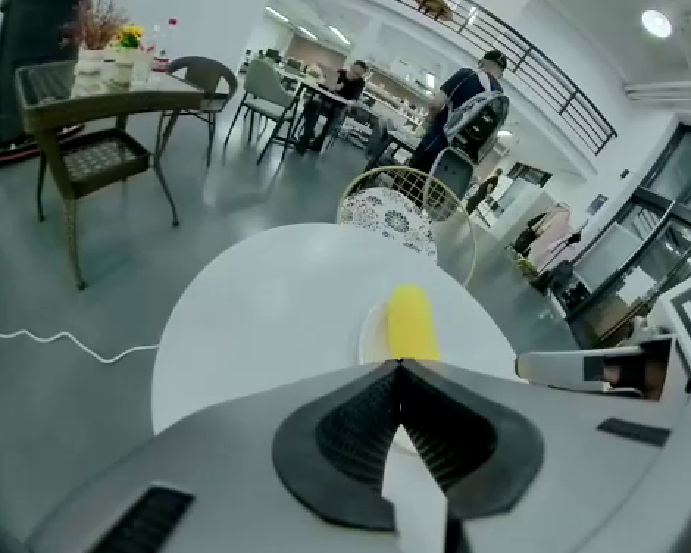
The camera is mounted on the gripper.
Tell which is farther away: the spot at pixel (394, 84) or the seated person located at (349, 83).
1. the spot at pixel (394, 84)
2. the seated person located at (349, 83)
1
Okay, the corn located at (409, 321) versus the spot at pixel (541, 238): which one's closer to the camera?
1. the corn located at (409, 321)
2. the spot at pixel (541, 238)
1
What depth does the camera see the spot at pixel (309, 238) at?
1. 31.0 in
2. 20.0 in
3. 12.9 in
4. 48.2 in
3
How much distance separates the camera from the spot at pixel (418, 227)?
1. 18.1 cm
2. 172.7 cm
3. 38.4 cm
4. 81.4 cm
4
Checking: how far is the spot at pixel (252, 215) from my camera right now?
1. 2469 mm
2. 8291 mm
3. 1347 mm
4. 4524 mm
3
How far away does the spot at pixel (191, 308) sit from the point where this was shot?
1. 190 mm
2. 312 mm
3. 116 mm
1
